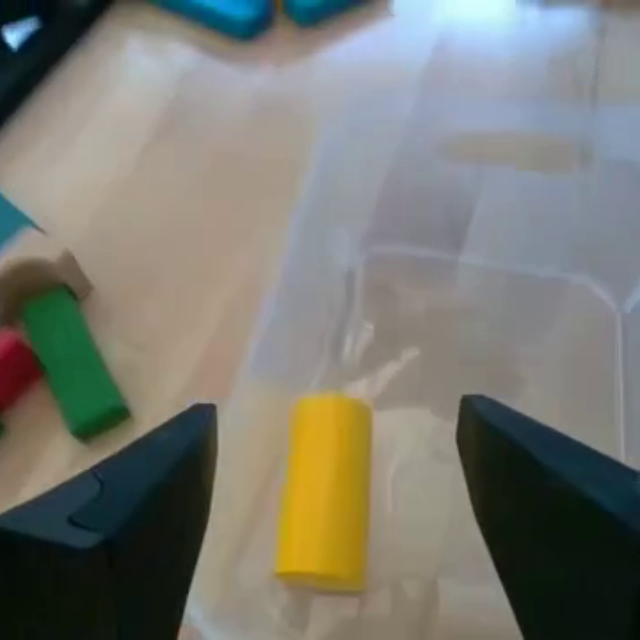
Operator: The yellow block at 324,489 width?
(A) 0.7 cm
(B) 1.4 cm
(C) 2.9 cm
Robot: C
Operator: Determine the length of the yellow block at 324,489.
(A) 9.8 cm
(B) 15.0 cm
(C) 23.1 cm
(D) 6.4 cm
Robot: D
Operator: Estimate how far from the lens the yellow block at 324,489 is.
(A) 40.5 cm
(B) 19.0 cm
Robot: B
